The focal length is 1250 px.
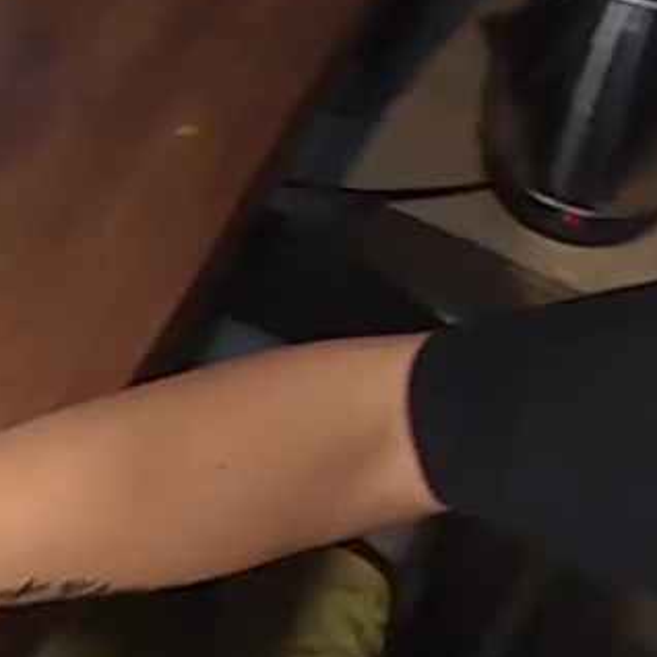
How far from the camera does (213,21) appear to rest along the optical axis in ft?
1.850

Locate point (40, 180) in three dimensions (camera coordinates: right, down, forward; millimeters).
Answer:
(-119, -61, 520)

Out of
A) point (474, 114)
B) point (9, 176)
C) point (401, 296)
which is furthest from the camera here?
point (474, 114)

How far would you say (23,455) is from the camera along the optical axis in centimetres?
38.4

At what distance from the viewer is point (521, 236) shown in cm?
87.6

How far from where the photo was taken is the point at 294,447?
39.5 cm

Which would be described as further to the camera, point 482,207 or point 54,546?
point 482,207

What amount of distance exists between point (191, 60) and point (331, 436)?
22.8cm

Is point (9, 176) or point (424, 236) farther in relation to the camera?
point (424, 236)

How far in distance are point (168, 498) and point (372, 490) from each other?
6.5cm

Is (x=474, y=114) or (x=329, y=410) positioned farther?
(x=474, y=114)

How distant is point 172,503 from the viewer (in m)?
0.390

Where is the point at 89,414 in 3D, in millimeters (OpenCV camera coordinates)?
(-75, 27, 395)

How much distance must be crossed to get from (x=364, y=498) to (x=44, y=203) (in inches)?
7.91

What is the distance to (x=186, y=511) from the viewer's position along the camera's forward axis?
0.392 meters

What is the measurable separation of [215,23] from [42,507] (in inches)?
10.51

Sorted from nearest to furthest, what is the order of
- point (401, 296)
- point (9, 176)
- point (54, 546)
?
point (54, 546) → point (9, 176) → point (401, 296)

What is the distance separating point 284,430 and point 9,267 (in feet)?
0.554

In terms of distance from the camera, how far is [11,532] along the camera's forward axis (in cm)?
37.7

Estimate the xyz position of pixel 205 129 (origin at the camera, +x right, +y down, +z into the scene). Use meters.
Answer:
(-0.053, -0.086, 0.546)

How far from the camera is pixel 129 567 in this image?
39.5cm

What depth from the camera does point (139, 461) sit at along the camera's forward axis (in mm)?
389

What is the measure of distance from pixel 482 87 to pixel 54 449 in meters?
0.569
